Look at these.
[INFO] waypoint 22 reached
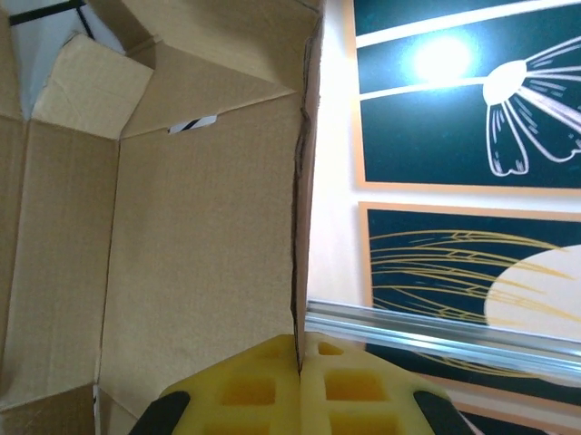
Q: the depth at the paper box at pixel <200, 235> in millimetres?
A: 167 mm
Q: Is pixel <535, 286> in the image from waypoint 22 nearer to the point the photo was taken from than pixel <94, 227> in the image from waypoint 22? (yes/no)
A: no
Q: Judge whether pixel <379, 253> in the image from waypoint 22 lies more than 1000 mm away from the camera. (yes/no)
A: no
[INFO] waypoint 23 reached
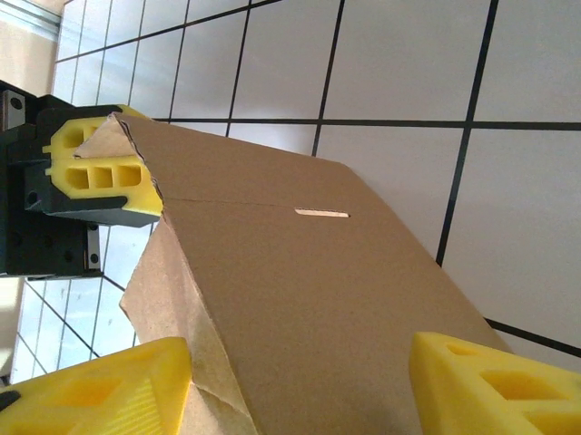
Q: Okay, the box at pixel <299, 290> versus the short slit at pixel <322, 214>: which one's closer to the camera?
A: the box
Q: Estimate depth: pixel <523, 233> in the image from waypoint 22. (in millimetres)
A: 423 mm
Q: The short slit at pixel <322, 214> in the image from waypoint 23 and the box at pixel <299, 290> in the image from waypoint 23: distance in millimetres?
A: 55 mm
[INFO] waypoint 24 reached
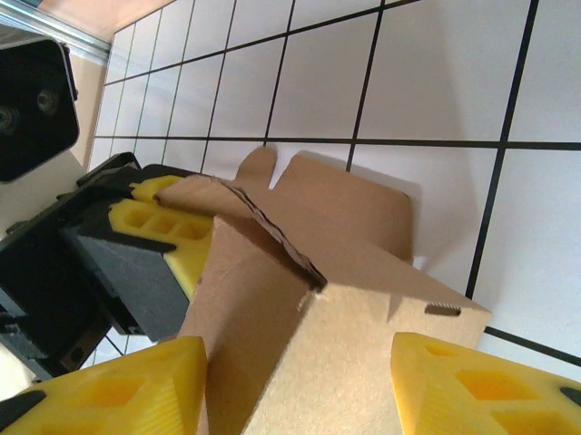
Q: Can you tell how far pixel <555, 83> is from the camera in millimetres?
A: 182 mm
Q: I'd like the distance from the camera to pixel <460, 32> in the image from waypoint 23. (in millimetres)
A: 198 mm
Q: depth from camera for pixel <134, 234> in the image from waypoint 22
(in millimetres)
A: 200 mm
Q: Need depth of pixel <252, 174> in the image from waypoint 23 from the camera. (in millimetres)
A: 151 mm
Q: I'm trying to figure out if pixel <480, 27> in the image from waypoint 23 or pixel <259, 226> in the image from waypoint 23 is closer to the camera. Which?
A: pixel <259, 226> in the image from waypoint 23
